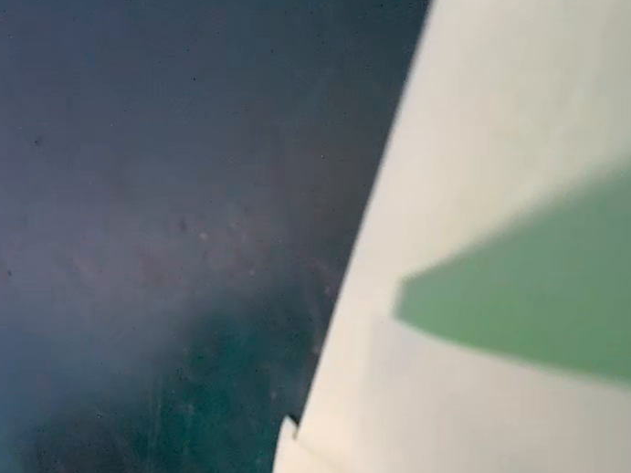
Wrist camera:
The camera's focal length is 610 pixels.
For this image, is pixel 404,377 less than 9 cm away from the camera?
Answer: Yes
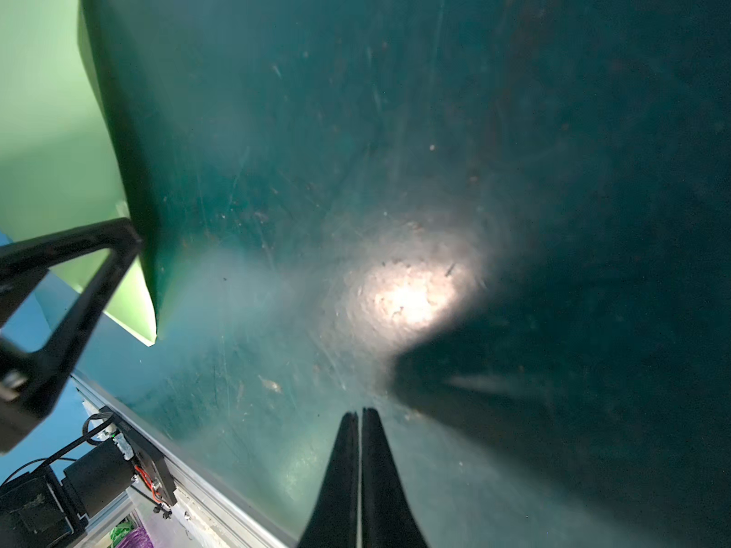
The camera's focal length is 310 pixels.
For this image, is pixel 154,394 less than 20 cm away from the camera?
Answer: No
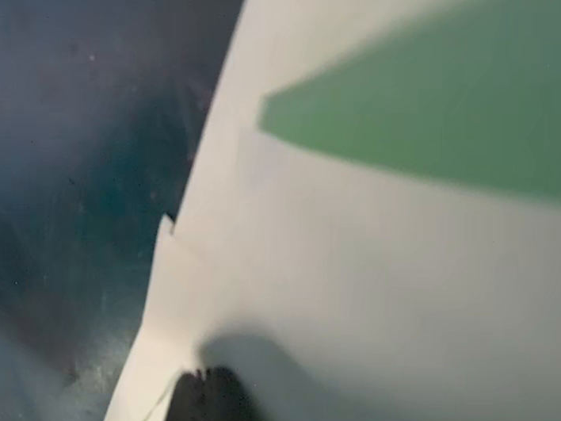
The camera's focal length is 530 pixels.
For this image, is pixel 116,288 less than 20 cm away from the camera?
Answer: Yes
